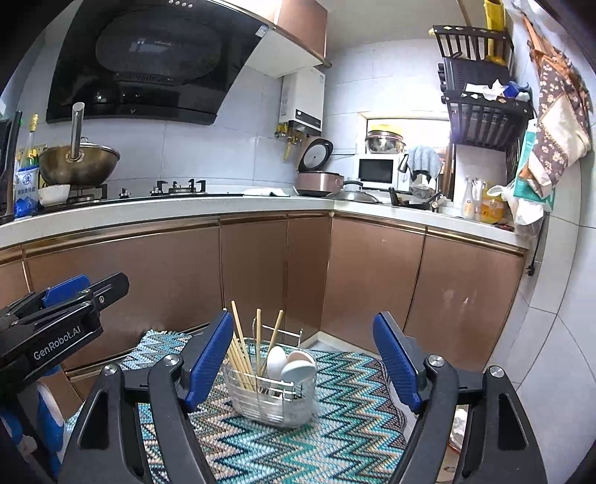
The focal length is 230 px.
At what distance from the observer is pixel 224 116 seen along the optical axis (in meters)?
1.08

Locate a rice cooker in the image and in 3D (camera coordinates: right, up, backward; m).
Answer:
(319,174), at (0.102, 0.508, -1.420)

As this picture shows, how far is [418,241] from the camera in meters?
0.85

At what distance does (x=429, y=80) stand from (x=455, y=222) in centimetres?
115.0

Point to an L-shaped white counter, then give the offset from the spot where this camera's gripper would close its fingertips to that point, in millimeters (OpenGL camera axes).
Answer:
(186, 210), offset (-299, 147, -395)

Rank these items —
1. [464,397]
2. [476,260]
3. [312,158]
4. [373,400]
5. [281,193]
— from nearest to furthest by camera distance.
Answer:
[464,397] → [373,400] → [476,260] → [281,193] → [312,158]

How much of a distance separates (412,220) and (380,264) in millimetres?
238

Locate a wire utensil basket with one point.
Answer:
(273, 396)

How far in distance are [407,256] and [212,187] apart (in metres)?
1.03

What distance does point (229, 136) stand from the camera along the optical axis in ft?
3.76

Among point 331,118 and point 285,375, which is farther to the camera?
point 331,118

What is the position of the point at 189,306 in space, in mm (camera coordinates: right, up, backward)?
(-330, -155, -596)

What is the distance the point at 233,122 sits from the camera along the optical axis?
113.7 cm

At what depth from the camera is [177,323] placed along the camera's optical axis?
56.9cm

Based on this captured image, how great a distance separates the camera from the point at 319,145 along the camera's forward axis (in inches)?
58.06

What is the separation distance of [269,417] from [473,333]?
89.3 centimetres

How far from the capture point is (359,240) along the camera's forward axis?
1.02m

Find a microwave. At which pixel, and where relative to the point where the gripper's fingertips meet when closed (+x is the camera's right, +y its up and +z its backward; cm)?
(376, 171), offset (49.1, 58.4, -128.7)

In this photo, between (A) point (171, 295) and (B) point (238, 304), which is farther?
(B) point (238, 304)

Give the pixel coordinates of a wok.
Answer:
(78, 164)

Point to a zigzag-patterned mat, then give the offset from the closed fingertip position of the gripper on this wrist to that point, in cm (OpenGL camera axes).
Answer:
[335,439], offset (5.1, -26.6, -15.3)

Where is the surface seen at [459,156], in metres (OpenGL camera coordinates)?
(0.957, 0.593, -1.078)

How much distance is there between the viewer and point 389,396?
1.232 ft
